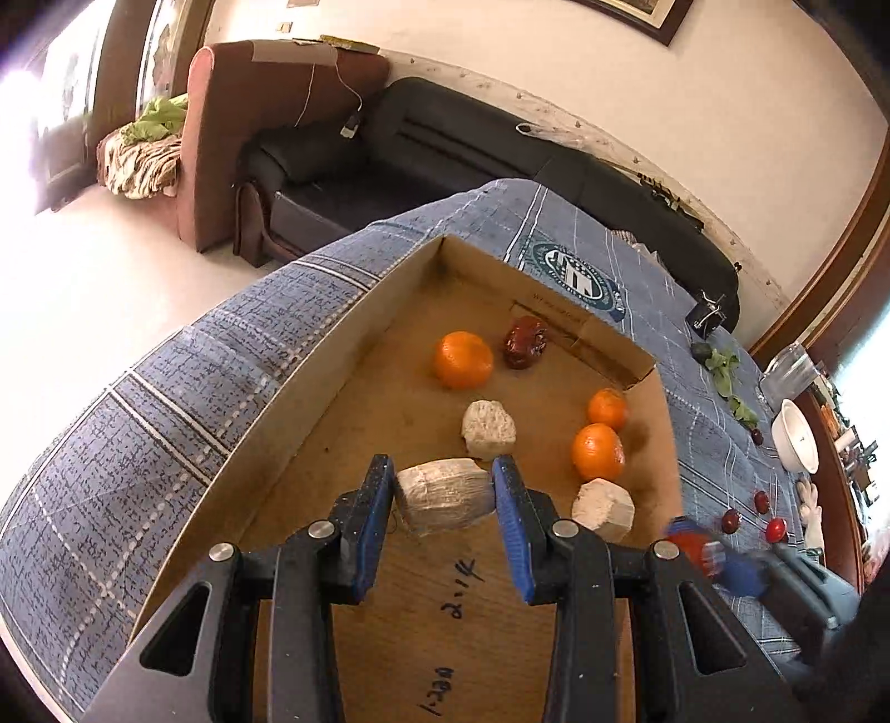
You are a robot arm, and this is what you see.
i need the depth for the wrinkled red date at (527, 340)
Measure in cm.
Roughly 21.5 centimetres from the viewpoint.
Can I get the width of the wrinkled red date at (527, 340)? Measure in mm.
It measures about 26 millimetres.
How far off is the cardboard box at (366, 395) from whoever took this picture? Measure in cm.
Somewhere near 16.9 centimetres.
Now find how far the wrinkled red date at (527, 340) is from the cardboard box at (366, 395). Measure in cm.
It's about 10.8 centimetres.
